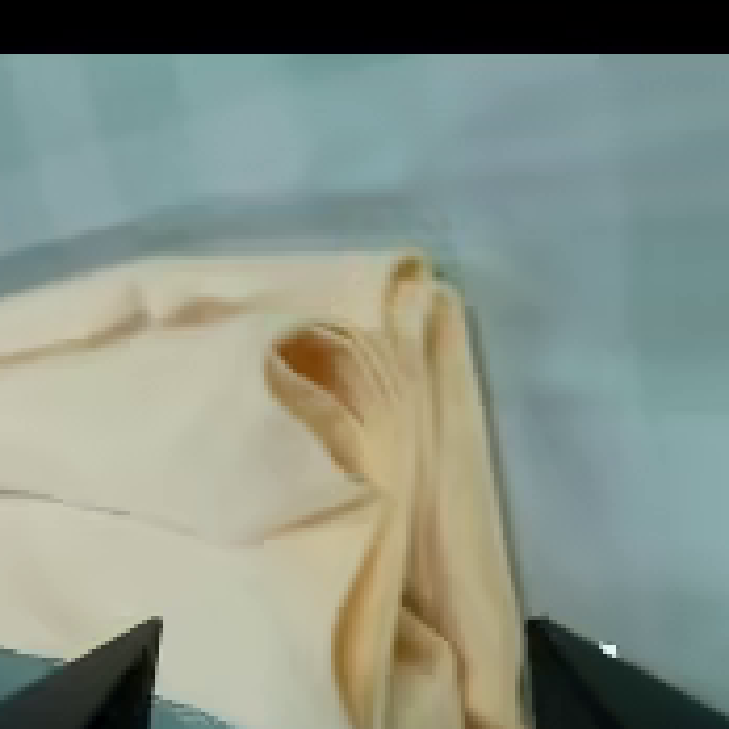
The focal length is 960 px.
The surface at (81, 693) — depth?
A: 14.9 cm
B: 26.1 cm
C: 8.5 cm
A: 14.9 cm
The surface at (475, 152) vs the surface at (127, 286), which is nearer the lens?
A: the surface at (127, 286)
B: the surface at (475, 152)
B: the surface at (475, 152)
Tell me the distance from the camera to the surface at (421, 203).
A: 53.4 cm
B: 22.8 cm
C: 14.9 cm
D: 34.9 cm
B: 22.8 cm
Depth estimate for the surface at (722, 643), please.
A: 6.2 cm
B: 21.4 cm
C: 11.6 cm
B: 21.4 cm
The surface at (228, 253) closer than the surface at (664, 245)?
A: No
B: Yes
A: No
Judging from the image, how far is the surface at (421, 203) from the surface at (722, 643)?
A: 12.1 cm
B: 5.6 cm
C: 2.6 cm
A: 12.1 cm
